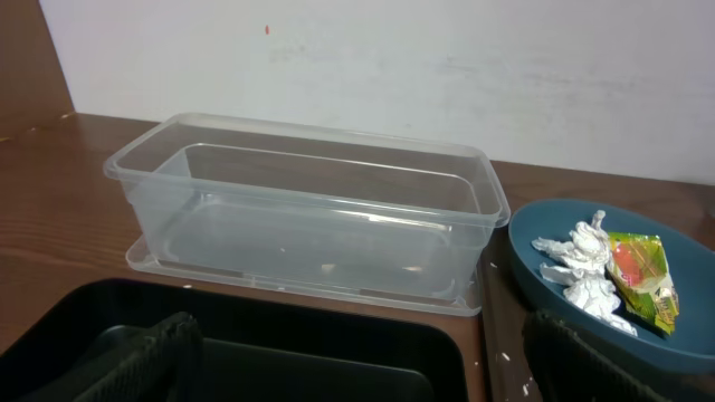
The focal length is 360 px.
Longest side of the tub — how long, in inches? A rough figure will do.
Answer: 11
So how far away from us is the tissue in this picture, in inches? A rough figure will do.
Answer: 14
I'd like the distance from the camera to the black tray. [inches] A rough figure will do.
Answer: 11
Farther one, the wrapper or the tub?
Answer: wrapper
